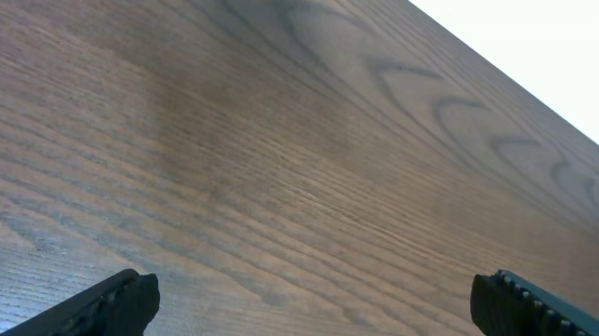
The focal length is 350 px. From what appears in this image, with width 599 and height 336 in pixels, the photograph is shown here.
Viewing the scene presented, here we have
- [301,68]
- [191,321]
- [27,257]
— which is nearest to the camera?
[27,257]

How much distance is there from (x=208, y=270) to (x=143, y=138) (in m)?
0.110

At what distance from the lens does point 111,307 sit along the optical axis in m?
0.084

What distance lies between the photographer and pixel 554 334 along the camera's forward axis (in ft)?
0.225

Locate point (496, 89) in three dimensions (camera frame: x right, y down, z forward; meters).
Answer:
(0.261, -0.104, 0.448)

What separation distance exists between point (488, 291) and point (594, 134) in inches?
23.91

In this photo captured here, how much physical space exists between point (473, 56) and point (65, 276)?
1.551 feet

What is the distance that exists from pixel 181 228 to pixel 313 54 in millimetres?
195

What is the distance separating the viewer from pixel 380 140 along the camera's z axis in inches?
14.02

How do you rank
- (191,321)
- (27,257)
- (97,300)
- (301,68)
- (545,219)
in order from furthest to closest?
(545,219)
(301,68)
(191,321)
(27,257)
(97,300)

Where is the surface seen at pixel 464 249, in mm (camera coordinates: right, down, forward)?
(189, 93, 392)

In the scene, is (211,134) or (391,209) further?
(391,209)

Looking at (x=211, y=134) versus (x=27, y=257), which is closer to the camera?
(x=27, y=257)

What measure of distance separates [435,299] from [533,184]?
0.760ft

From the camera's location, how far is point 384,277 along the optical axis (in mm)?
342

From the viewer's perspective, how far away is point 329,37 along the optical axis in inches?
13.49

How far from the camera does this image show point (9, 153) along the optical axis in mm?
230

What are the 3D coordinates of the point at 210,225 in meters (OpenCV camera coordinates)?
(-0.069, 0.045, 0.277)

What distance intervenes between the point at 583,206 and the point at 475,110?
0.266 m

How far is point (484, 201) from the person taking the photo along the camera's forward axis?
41.6cm

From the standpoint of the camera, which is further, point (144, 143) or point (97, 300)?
point (144, 143)

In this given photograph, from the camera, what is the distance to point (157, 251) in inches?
10.22

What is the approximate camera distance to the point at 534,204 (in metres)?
0.458
